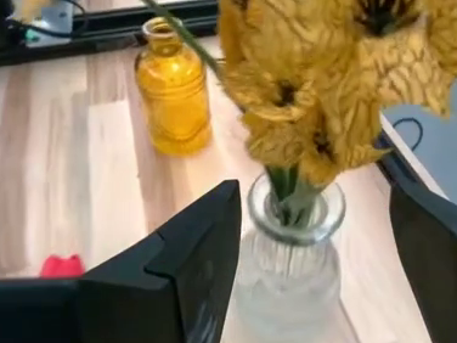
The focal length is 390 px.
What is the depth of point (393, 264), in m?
0.325
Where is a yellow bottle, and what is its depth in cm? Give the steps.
Position in the image: (170, 68)
Opposite edges: (140, 91), (205, 81)
Span in pixels = sqrt((205 - 140)**2 + (91 - 81)**2) = 66 px
Actual span ~ 5.8 cm
Depth = focal length * actual span / span in pixels = 390 * 5.8 / 66 = 34.3 cm
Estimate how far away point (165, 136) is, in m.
0.378
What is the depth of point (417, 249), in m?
0.088
